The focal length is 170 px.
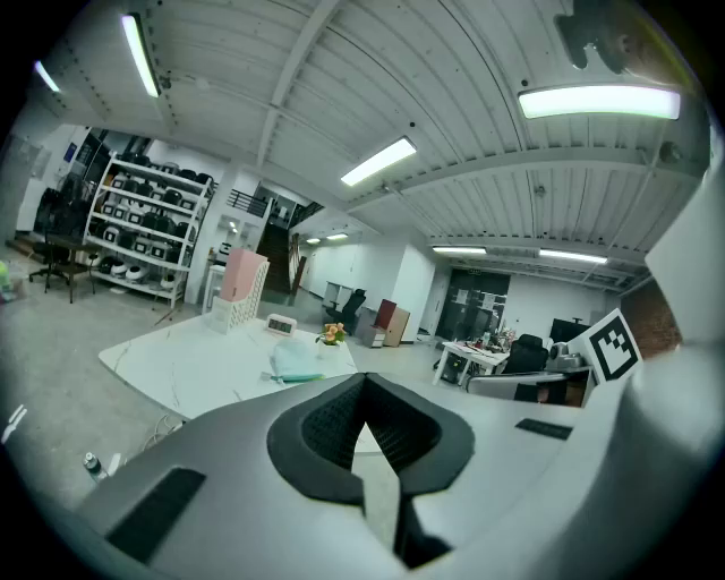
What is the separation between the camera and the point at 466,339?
205.1 centimetres

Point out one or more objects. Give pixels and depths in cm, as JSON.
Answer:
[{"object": "pouch", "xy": [297, 364], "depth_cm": 48.3}]

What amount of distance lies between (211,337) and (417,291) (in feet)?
13.650

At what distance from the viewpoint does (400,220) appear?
12.293ft

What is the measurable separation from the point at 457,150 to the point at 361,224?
2.847m

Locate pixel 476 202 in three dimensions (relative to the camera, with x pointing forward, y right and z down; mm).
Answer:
(2247, 1769, -1380)

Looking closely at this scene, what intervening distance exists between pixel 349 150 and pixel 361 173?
477 millimetres

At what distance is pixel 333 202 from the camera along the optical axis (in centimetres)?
351.5

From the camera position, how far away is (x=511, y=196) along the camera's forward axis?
1780mm

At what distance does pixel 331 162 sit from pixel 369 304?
3.046 m

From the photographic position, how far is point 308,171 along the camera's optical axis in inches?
108.79

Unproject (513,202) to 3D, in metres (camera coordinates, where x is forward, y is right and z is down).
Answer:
(1.856, 2.175, -1.272)

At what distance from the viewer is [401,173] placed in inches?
88.25

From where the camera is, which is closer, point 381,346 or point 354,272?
point 381,346

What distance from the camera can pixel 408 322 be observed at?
413.0cm

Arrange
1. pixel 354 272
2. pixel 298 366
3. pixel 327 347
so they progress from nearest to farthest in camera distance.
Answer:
pixel 298 366, pixel 327 347, pixel 354 272

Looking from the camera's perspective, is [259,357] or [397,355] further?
[397,355]

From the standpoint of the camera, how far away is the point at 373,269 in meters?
4.321
